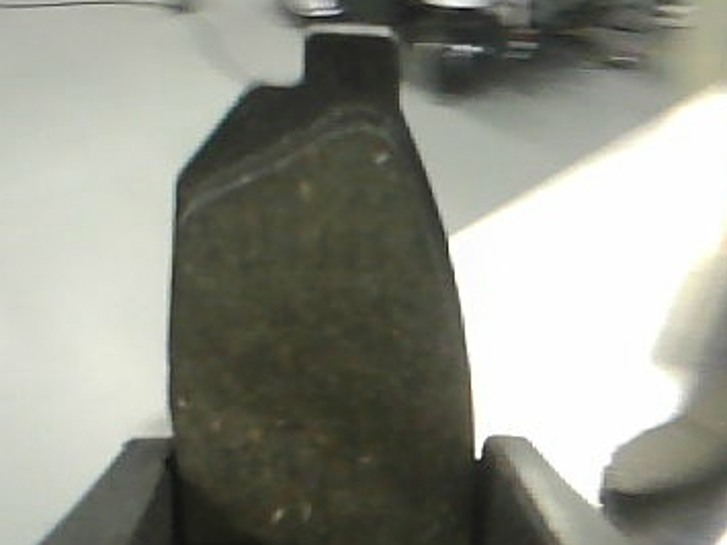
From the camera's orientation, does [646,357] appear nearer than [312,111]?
No

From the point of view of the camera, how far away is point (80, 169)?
7.219ft

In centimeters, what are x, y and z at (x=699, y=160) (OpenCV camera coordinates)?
(20.0, -6.7, 61.2)

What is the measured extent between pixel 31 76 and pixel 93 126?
339 millimetres

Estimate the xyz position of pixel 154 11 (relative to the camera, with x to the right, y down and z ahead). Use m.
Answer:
(-0.588, -0.737, 2.825)

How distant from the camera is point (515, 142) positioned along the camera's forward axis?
222.3cm

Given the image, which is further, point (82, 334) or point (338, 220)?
point (82, 334)

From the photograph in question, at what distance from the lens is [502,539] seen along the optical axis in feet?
0.34

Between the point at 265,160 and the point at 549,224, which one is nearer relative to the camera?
the point at 265,160

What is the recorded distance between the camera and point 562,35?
2.59 meters

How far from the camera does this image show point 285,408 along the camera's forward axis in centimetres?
11.2

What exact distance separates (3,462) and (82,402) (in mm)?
155

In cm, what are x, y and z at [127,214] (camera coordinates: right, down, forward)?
(-48.2, -11.9, 205.1)

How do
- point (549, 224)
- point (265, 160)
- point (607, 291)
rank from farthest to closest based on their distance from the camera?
point (549, 224) > point (607, 291) > point (265, 160)

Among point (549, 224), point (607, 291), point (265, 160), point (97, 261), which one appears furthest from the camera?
point (97, 261)

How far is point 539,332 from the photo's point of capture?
503 millimetres

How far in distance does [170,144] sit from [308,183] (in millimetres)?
2211

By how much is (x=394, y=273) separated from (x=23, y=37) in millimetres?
2863

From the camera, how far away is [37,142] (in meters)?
2.30

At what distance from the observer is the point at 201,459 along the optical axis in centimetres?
11.3

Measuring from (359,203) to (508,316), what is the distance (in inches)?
16.25

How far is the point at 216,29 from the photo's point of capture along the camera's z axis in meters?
2.71

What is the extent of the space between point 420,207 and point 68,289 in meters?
1.85
